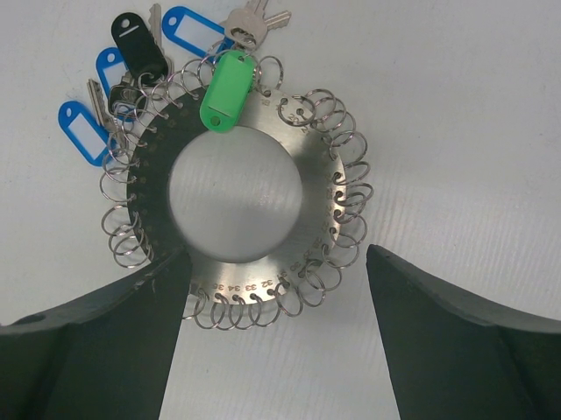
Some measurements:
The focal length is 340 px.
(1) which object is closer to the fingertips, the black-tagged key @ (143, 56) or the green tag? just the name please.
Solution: green tag
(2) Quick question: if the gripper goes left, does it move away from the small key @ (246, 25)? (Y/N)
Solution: N
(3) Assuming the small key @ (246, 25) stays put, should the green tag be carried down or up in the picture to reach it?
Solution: up
